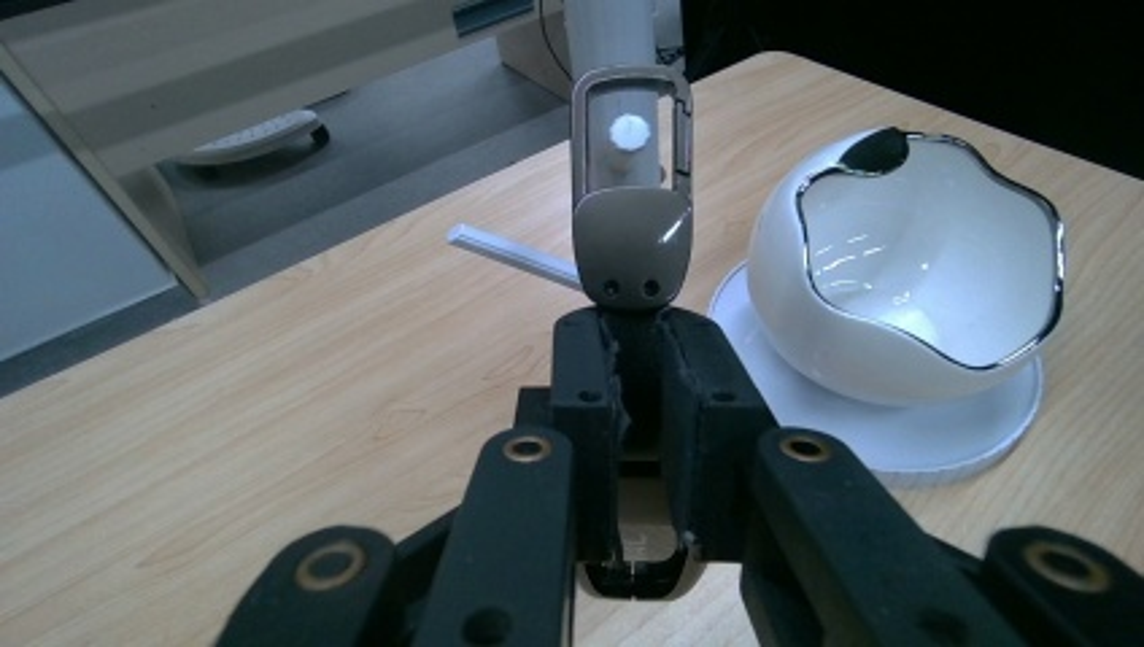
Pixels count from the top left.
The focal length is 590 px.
the bowl est. width = 136 mm
camera-to-bowl distance = 317 mm
